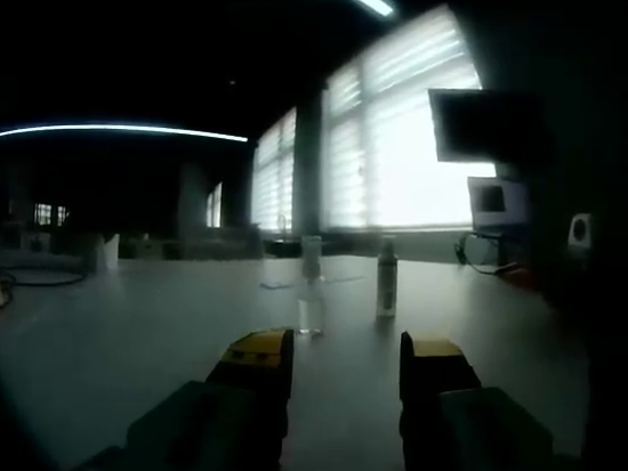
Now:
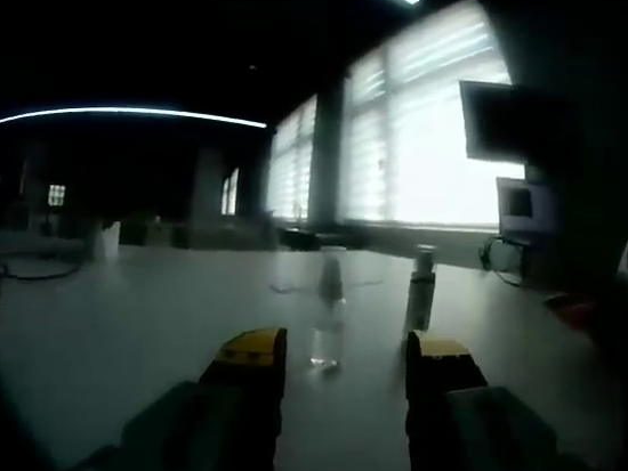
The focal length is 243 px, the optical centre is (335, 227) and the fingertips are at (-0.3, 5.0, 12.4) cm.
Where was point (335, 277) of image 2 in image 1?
[313, 259]
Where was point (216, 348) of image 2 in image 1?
[221, 348]
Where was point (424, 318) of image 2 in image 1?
[391, 294]
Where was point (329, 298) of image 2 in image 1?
[309, 277]
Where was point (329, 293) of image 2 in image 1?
[309, 273]
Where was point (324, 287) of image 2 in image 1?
[305, 269]
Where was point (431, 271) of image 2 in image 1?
[394, 256]
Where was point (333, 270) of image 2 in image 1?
[312, 254]
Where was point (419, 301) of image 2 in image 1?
[386, 281]
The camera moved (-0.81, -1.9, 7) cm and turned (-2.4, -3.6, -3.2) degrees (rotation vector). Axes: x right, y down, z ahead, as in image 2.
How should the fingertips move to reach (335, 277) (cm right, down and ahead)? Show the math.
In image 1: (313, 259)
Lens distortion: small
Corrected for the turn = (313, 259) rotated by (2.4, 3.6, 3.2) degrees = (327, 248)
Parallax in y = 248 − 277 = -29 px
Pixels from centre = 248 − 227 = 21 px
Depth = (focal length × move down − pixels from centre × move ahead) ÷ parallax = (243 × (-1.9) − 21 × 7) ÷ (-29) = (-461.7 − 147) ÷ (-29) = -608.7 ÷ (-29) = 21.0 cm
Right of the camera = (x − centre x) × depth ÷ focal length = (335 − 335) × 21.0 ÷ 243 = 0.0 cm
Down from the camera = (y − centre y) × depth ÷ focal length = (277 − 227) × 21.0 ÷ 243 = 4.3 cm
Offset = (right, down, depth) − fingertips = (0.0, 4.3, 21.0) − (-0.3, 5.0, 12.4) = (0.3, -0.7, 8.6) cm
Between the fingers? no
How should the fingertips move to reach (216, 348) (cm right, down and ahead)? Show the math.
In image 1: (221, 348)
Lens distortion: too large to triangulate
Depth ≈ 21.7 cm
Right of the camera ≈ -12.9 cm
Down from the camera ≈ 13.1 cm
Offset = (right, down, depth) − fingertips = (-12.9, 13.1, 21.7) − (-0.3, 5.0, 12.4) = (-12.6, 8.1, 9.3) cm
Between the fingers? no
